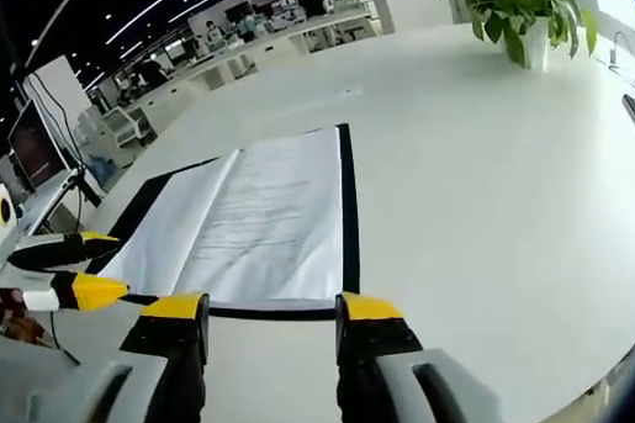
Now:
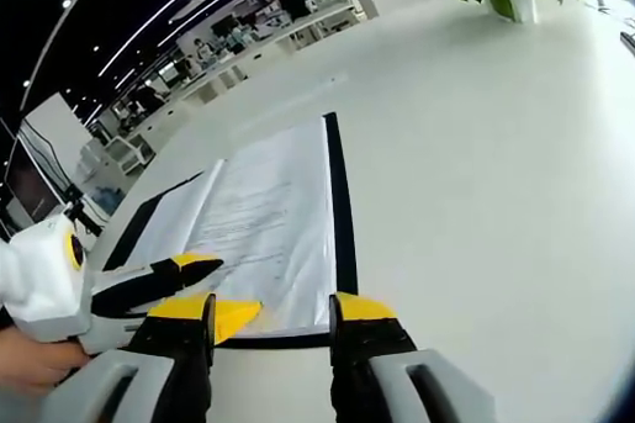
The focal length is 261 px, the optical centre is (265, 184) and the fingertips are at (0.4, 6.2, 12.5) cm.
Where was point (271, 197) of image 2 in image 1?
[287, 192]
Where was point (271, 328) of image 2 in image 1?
[285, 300]
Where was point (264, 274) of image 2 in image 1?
[278, 255]
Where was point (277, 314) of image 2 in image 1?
[291, 289]
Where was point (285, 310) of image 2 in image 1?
[298, 285]
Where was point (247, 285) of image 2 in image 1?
[261, 263]
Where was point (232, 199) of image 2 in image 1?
[248, 188]
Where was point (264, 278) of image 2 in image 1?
[278, 258]
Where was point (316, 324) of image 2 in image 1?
[325, 299]
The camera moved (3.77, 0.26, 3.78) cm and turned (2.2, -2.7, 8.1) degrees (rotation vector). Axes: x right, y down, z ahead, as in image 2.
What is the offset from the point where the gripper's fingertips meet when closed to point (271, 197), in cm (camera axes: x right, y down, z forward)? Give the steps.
Match in image 1: (287, 192)
Lens distortion: small
With the camera's turn undone = (287, 192) rotated by (-2.2, 2.7, -8.1) degrees = (301, 198)
Shift in x = 301 − 271 = 30 px
Pixels from centre = 301 − 265 = 36 px
Depth = (focal length × move right − pixels from centre × move ahead) ÷ shift = (261 × 3.77 − 36 × 3.78) ÷ 30 = (983.97 − 136.08) ÷ 30 = 847.89 ÷ 30 = 28.3 cm
Right of the camera = (x − centre x) × depth ÷ focal length = (271 − 265) × 28.3 ÷ 261 = 0.7 cm
Down from the camera = (y − centre y) × depth ÷ focal length = (197 − 184) × 28.3 ÷ 261 = 1.4 cm
Offset = (right, down, depth) − fingertips = (0.7, 1.4, 28.3) − (0.4, 6.2, 12.5) = (0.3, -4.8, 15.8) cm
Is that point where the fingertips would close? no
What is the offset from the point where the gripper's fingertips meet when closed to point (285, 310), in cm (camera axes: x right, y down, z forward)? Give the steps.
Match in image 1: (298, 285)
Lens distortion: too large to triangulate
Depth ≈ 16.4 cm
Right of the camera ≈ 1.4 cm
Down from the camera ≈ 8.6 cm
Offset = (right, down, depth) − fingertips = (1.4, 8.6, 16.4) − (0.4, 6.2, 12.5) = (1.0, 2.4, 3.9) cm
Is that point where the fingertips would close? no
